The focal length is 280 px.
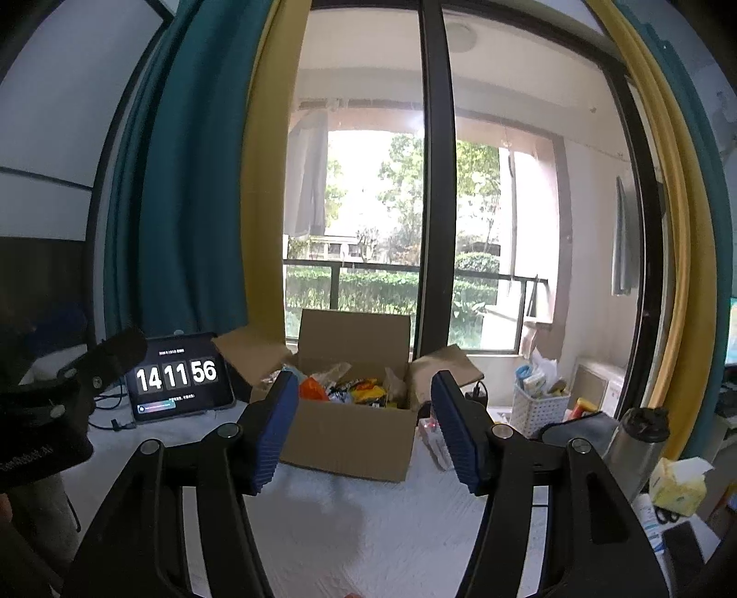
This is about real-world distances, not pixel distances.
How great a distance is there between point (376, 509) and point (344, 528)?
5.9 centimetres

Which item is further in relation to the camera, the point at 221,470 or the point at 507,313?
the point at 507,313

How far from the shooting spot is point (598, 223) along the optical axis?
1.481 m

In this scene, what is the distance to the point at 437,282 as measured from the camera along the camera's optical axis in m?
0.628

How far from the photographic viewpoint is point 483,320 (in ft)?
7.102

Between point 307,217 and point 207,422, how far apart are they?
1.023 meters

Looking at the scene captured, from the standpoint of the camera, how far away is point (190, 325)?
1.874 ft

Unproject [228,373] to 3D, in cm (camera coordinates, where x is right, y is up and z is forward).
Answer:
(-31.4, -16.8, 58.9)

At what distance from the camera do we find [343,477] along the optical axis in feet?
1.298

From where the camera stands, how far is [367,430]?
0.392m

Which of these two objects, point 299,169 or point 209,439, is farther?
point 299,169

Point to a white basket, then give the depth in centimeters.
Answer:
[539, 405], 43.7 centimeters

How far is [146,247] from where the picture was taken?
0.523 metres

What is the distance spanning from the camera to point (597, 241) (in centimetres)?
155.7

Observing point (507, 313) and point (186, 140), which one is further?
point (507, 313)

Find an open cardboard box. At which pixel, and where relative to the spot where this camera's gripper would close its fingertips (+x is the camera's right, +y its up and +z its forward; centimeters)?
(350, 432), offset (-2.1, -15.9, 26.2)

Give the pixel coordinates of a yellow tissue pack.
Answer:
(682, 483)

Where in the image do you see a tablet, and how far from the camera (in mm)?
[178, 375], 505 mm

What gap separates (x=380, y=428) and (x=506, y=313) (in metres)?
2.055

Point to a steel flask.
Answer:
(638, 441)

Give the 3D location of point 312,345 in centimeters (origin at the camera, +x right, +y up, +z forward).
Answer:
(-12.4, -10.4, 66.2)

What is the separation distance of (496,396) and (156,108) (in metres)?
2.598
